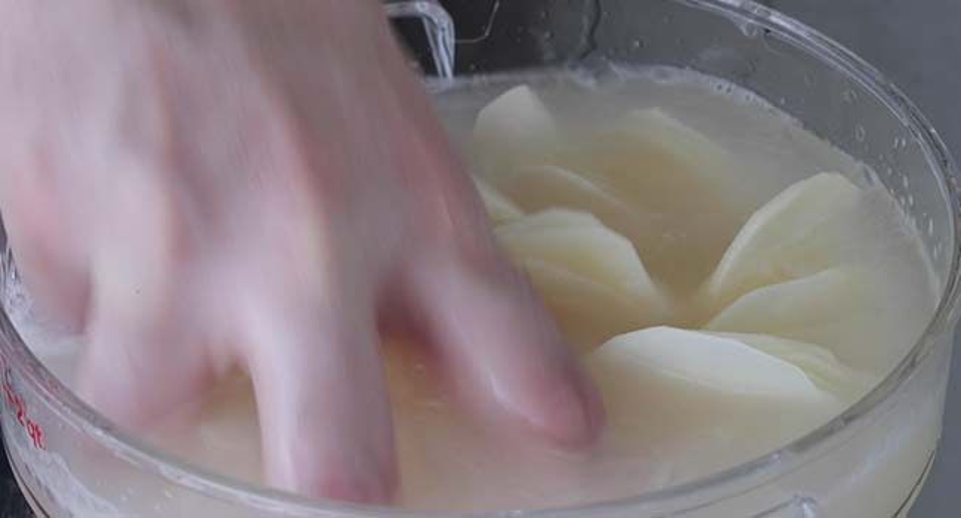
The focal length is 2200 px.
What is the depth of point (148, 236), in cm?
38.3
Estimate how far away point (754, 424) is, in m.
0.388
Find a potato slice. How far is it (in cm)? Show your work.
Position in the image: (707, 363)
Opposite edges: (603, 345), (816, 387)
Size in the image = sqrt((816 - 603)^2 + (387 - 345)^2) = 217 px
True size ≈ 3.9 cm
Distance = focal length * true size / size in the image = 2200 * 3.9 / 217 = 39.5 cm
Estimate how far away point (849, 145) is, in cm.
48.1
